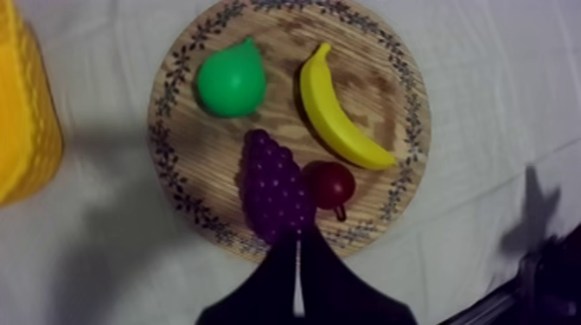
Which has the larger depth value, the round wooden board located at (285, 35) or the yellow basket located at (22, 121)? round wooden board
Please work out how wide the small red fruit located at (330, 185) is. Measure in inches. 1.8
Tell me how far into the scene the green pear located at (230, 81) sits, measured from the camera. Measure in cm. 29.6
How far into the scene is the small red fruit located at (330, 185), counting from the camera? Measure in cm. 33.3
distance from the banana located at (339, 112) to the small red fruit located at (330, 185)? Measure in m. 0.075
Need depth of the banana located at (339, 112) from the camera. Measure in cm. 33.9
